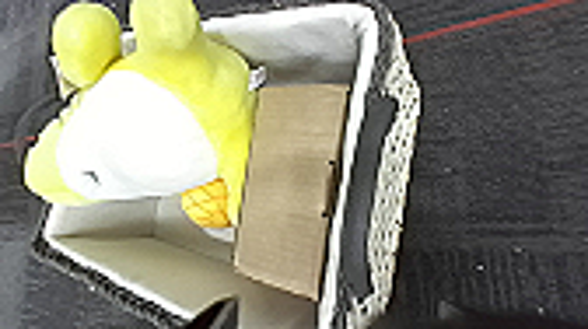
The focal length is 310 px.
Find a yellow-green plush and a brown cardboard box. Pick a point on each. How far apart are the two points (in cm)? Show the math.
Yellow-green plush: at (152, 138), depth ~ 26.7 cm
Brown cardboard box: at (302, 113), depth ~ 24.6 cm
Offset in the image plane ~ 13.2 cm
Depth offset = 26.7 - 24.6 = 2.1 cm
Total distance = sqrt(offset in the image plane**2 + depth offset**2) = sqrt(13.2**2 + 2.1**2) = 13.4 cm
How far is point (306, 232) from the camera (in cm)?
22.9
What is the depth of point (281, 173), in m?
0.248
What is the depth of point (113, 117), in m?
0.264
